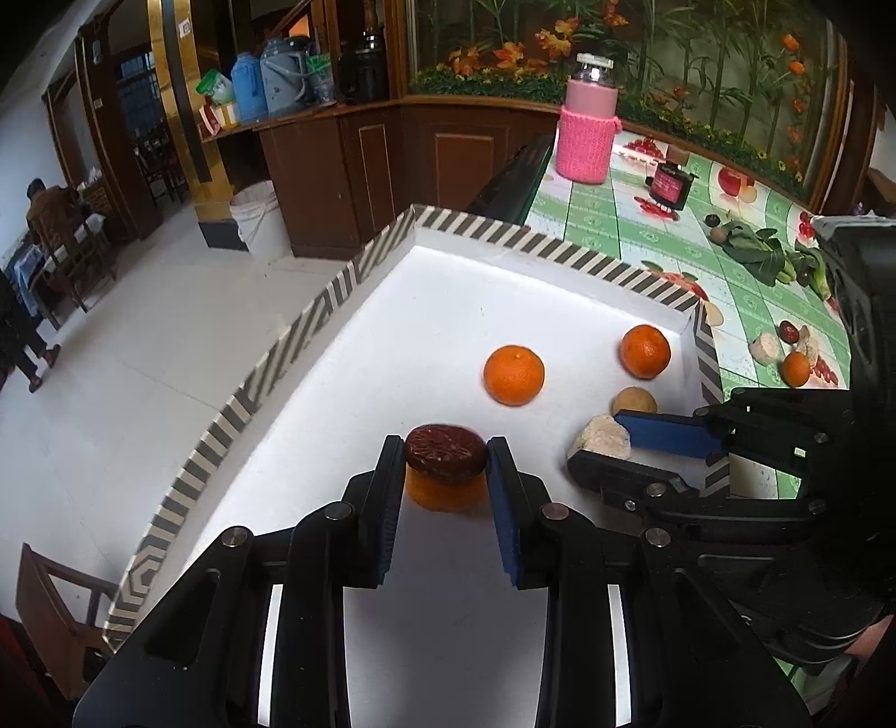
Would taping a card over the left half of the image leave the pink knitted-sleeve jar mostly uncovered?
yes

In which direction, right or left, would the pink knitted-sleeve jar travel across the frame if it were taken away from the middle?
right

Would a camera move just long enough to touch the orange fruit located at [514, 370] be too short to touch the pink knitted-sleeve jar?
yes

Suppose someone insists the pink knitted-sleeve jar is not farther from the camera than the orange fruit located at [514, 370]. Are they right or wrong?
wrong

Would making a life-size cutout of the pink knitted-sleeve jar as large as the orange fruit located at [514, 370] really is require scaling it up?
no

